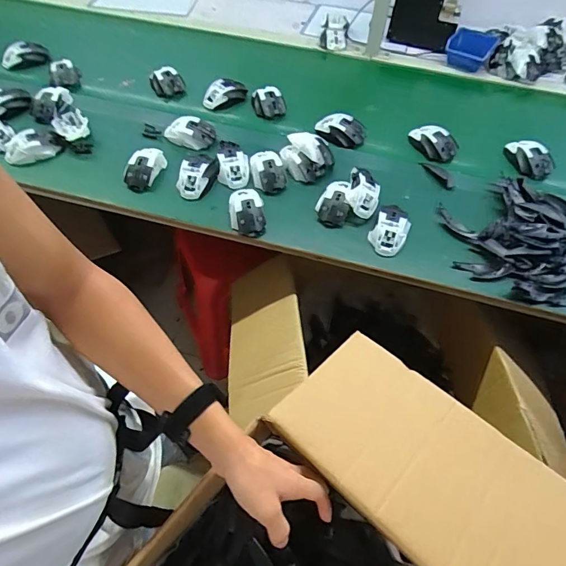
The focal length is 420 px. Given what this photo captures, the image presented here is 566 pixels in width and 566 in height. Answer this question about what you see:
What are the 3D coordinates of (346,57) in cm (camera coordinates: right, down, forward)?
(17.9, -63.6, 117.9)

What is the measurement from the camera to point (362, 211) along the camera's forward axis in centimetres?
82.1

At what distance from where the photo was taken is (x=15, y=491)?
29.3 cm

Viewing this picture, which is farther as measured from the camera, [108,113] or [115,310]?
[108,113]

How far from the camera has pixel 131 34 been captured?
1.231m

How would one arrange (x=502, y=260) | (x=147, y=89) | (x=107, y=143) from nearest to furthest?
(x=502, y=260), (x=107, y=143), (x=147, y=89)

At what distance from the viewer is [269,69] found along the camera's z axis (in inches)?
49.34

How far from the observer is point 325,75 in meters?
1.212

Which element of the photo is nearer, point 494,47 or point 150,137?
point 150,137

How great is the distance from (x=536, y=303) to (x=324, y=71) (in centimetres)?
85.9

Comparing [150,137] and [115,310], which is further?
[150,137]

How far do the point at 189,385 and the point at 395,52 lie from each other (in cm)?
117.8

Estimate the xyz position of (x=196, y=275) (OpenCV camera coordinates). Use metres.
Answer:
(-0.238, -0.021, 1.144)

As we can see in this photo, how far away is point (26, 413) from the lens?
308mm

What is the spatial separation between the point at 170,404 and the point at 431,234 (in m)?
0.617

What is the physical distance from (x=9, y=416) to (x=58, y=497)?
84 mm

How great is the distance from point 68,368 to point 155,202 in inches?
20.42

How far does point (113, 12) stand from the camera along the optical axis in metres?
1.249

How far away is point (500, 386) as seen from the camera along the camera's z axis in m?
0.804

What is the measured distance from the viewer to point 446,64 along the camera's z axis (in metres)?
1.190

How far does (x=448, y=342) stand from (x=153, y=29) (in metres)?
1.202

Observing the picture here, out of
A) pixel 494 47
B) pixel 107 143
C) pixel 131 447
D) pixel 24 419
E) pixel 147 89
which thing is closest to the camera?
pixel 24 419

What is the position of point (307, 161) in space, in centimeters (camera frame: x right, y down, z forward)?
(5.2, -25.4, 87.6)
